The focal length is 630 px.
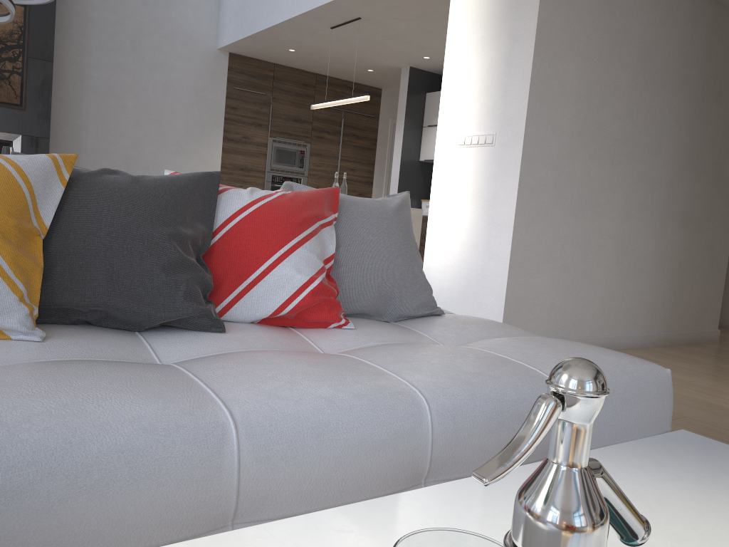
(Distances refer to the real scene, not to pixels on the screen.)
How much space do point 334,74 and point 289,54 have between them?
0.96 m

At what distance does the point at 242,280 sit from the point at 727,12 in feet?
15.1

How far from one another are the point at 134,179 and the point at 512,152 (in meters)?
2.52

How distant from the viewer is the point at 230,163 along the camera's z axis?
7613mm

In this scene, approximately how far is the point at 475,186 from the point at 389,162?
5.20 metres

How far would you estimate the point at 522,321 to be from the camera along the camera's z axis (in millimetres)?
3752

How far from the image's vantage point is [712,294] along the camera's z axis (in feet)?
16.4

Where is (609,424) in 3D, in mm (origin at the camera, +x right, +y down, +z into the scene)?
(619, 380, 1592)

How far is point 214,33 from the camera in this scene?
7.30 m

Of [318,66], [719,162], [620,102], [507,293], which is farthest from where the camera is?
[318,66]

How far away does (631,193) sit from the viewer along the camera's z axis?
421 centimetres

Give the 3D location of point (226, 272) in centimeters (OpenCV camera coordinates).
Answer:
(-36, 0, 166)

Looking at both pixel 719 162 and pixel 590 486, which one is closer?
pixel 590 486

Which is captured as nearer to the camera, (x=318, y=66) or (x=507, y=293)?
(x=507, y=293)

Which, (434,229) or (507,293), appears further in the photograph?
(434,229)

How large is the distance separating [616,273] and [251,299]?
128 inches

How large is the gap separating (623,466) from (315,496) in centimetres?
51

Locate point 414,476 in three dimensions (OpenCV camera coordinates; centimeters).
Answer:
(10, 40, 124)

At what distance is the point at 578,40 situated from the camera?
3.71m

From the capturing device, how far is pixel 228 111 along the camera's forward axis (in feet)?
24.7

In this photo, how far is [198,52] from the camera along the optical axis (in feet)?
23.7

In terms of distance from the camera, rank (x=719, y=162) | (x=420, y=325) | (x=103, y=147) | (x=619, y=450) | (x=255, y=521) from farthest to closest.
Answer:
(x=103, y=147), (x=719, y=162), (x=420, y=325), (x=255, y=521), (x=619, y=450)

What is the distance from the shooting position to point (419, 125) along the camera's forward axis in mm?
7473
